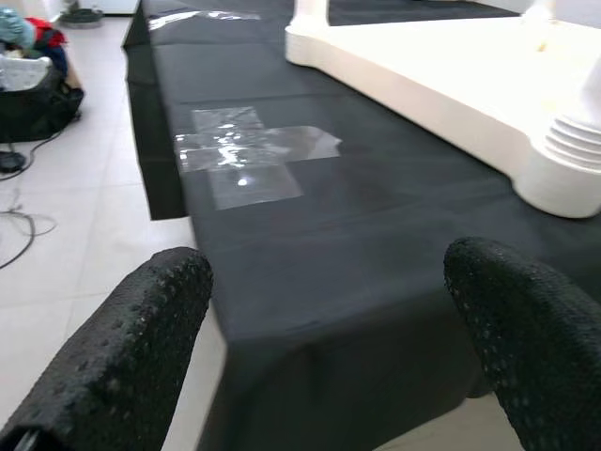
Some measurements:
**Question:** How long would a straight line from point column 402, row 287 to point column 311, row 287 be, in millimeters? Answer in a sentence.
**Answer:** The 3D distance between point column 402, row 287 and point column 311, row 287 comes to 48 mm.

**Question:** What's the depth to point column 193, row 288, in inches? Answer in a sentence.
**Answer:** The distance from the camera to point column 193, row 288 is 3.5 in.

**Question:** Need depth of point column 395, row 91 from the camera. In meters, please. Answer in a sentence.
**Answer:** Measured from the camera, point column 395, row 91 is 0.359 m away.

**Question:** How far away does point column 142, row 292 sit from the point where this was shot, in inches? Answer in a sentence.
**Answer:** In this image, the depth of point column 142, row 292 is roughly 2.8 in.

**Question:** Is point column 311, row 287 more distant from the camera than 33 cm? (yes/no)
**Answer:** No

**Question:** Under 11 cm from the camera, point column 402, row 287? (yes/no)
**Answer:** No

